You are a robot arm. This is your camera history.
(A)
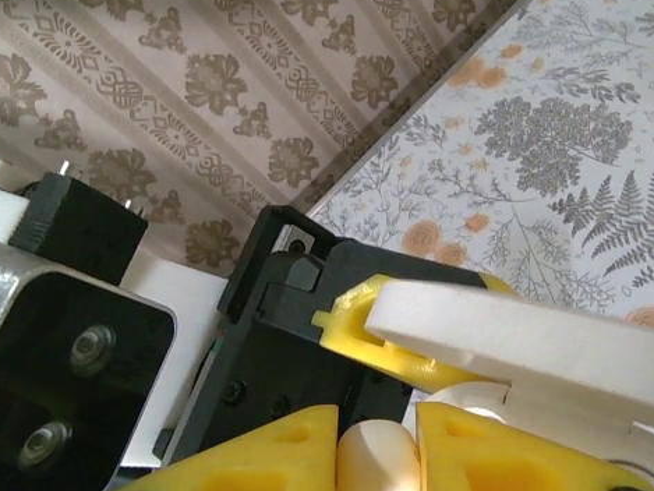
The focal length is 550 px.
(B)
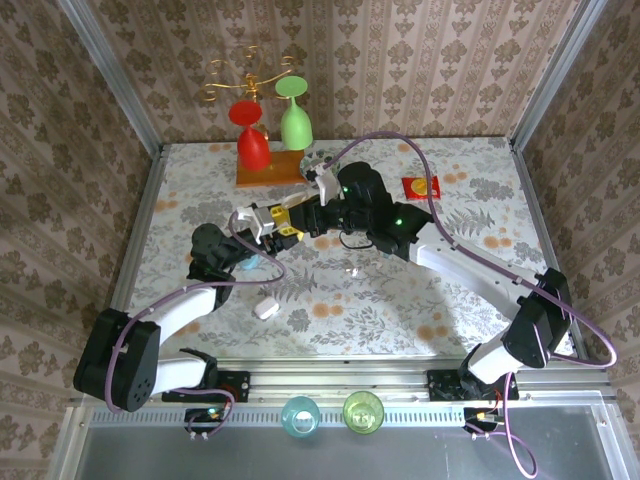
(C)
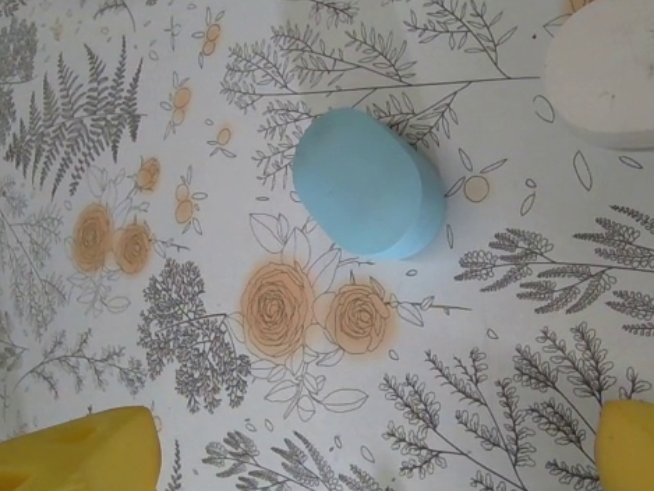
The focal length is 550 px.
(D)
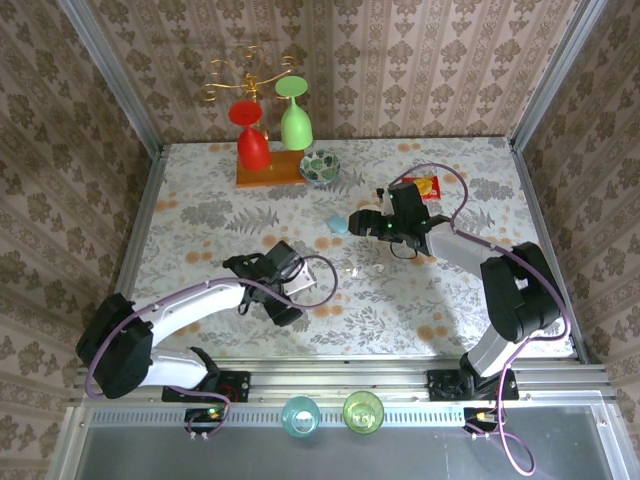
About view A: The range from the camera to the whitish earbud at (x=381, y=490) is 7.7 cm.
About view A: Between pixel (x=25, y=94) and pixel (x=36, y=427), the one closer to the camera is pixel (x=36, y=427).
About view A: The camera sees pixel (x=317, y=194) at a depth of 71.2 cm.
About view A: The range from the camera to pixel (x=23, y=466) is 9.1 cm.
